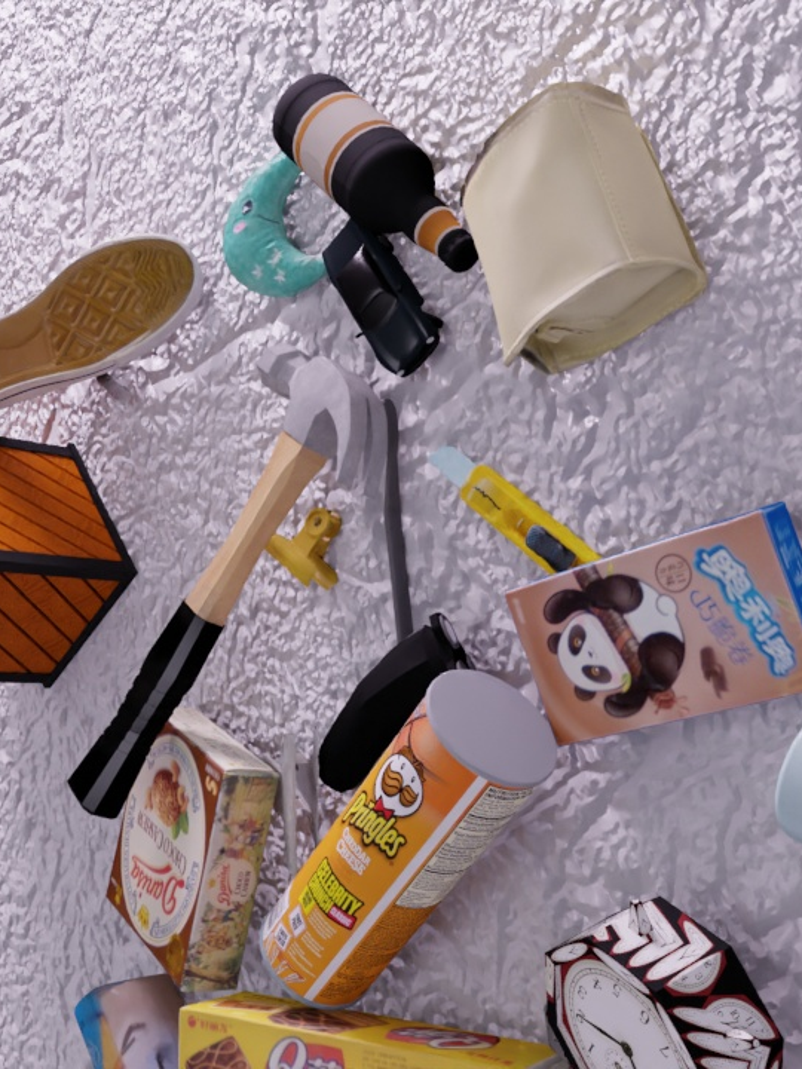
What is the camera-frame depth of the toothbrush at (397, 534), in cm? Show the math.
Edges: (385, 399), (403, 639)
Real size across the line of sight: about 14.8 cm
Apparent size = sqrt((403 - 385)^2 + (639 - 399)^2) = 241 px
Focal length: about 1360 px
Distance from the camera = focal length * real size / apparent size = 1360 * 14.8 / 241 = 83.5 cm
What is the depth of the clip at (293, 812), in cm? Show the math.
Edges: (280, 736), (297, 871)
Real size across the line of sight: about 8.7 cm
Apparent size = sqrt((297 - 280)^2 + (871 - 736)^2) = 136 px
Distance from the camera = focal length * real size / apparent size = 1360 * 8.7 / 136 = 87.0 cm
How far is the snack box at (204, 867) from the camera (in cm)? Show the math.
Edges: (222, 729), (168, 975)
Real size across the line of sight: about 16.6 cm
Apparent size = sqrt((222 - 168)^2 + (975 - 729)^2) = 252 px
Distance from the camera = focal length * real size / apparent size = 1360 * 16.6 / 252 = 89.6 cm
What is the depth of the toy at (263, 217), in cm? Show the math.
Edges: (278, 154), (278, 298)
Real size across the line of sight: about 9.8 cm
Apparent size = 298 - 154 = 144 px
Distance from the camera = focal length * real size / apparent size = 1360 * 9.8 / 144 = 92.6 cm
